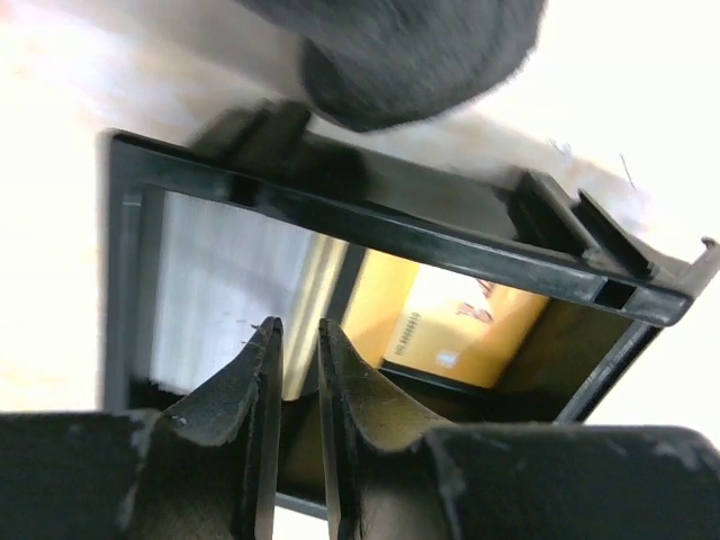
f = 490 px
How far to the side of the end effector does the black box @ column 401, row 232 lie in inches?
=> 0.9 inches right or so.
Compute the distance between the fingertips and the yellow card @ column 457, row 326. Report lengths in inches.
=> Approximately 3.7 inches.
